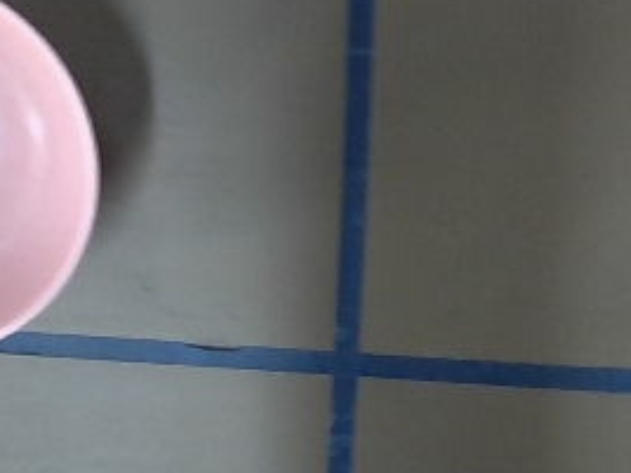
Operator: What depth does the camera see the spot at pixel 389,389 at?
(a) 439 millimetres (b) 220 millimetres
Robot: (a)
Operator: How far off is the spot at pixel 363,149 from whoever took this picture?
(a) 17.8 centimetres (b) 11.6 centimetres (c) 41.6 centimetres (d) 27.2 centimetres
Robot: (c)
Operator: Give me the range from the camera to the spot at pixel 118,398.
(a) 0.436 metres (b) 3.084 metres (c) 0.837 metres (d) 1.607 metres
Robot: (a)
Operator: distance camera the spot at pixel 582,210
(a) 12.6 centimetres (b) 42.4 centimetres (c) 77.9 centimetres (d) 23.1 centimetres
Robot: (b)
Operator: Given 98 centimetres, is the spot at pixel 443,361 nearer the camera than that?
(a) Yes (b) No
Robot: (a)
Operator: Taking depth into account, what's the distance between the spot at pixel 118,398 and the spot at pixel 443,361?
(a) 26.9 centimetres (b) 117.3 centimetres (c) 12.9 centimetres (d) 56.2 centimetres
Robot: (c)
